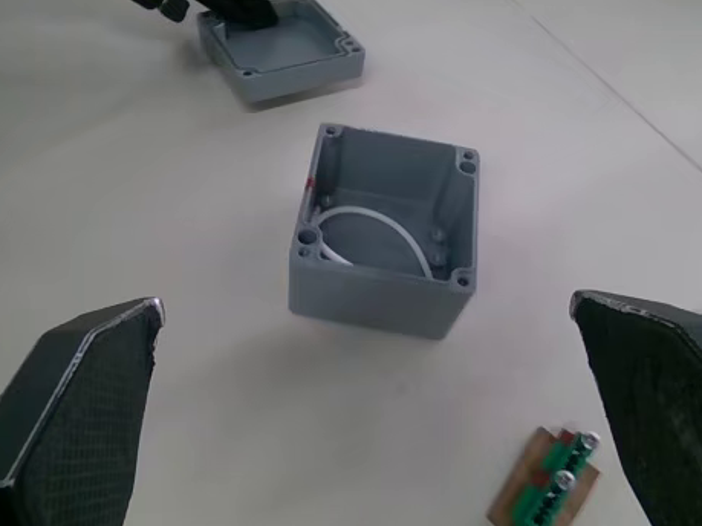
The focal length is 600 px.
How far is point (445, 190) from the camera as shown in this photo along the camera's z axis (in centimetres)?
27.7

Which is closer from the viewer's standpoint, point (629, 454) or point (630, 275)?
point (629, 454)

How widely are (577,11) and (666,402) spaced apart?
1.338 ft

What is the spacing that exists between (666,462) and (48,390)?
0.077m

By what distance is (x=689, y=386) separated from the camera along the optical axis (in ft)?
0.240

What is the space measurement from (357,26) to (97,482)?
1.144 ft

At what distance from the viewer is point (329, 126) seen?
0.263 metres

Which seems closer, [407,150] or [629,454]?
[629,454]

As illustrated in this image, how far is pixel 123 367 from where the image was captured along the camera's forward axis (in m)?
0.084

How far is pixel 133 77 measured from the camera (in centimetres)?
32.5

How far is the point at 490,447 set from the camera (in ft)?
0.760

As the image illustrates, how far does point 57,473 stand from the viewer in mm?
63

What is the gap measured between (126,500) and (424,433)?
0.162 metres

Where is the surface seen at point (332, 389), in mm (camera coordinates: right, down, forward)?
(-7, 50, 239)

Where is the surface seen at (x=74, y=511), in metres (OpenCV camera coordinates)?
(-0.032, 0.029, 0.067)

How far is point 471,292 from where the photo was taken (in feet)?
0.737

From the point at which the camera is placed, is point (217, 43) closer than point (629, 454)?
No

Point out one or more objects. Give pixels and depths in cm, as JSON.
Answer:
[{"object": "box", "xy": [381, 233], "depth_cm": 27.1}]
